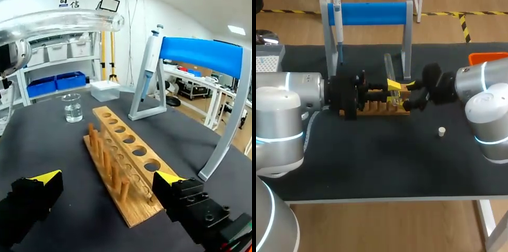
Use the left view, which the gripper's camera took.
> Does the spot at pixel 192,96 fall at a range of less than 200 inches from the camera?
yes
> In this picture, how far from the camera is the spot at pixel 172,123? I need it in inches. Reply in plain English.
The spot at pixel 172,123 appears at a camera distance of 16.1 inches.
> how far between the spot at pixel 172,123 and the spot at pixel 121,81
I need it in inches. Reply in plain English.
Going straight from the spot at pixel 172,123 to the spot at pixel 121,81 covers 93.2 inches.
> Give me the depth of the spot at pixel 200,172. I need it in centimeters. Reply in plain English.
From the viewpoint of this photo, the spot at pixel 200,172 is 22.6 centimeters away.
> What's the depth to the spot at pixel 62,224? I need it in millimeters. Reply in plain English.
The spot at pixel 62,224 sits 136 millimeters from the camera.
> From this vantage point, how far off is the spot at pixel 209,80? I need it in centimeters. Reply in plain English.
Seen from the camera, the spot at pixel 209,80 lies at a depth of 140.2 centimeters.
